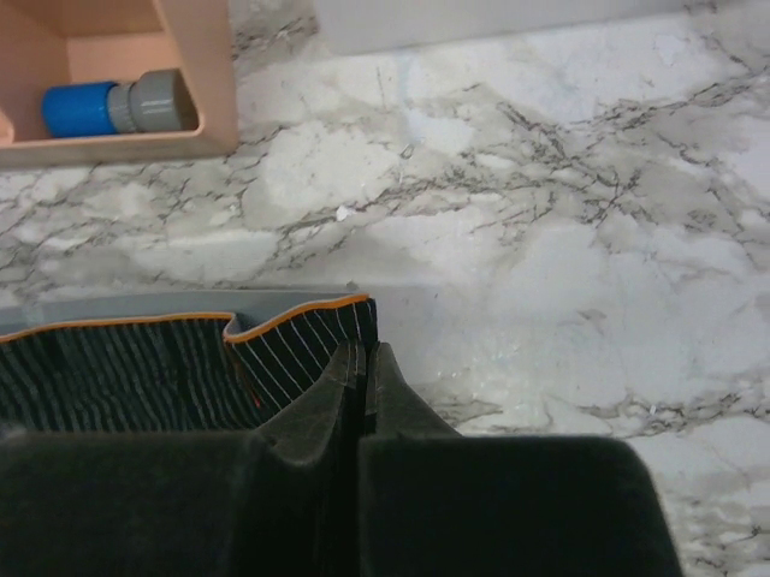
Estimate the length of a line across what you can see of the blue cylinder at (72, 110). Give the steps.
Real size ≈ 3.0 cm
Edge pixels: (42, 113), (107, 108)
Apparent size = √((107 - 42)² + (113 - 108)²) = 65 px
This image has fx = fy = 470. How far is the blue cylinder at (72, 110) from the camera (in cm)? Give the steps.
Depth = focal length × real size / apparent size = 470 × 3.0 / 65 = 21.7 cm
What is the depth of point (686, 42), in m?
0.23
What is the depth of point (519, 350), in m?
0.24
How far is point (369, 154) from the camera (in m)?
0.23
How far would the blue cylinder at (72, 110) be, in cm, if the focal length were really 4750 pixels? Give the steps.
Depth = focal length × real size / apparent size = 4750 × 3.0 / 65 = 219.2 cm
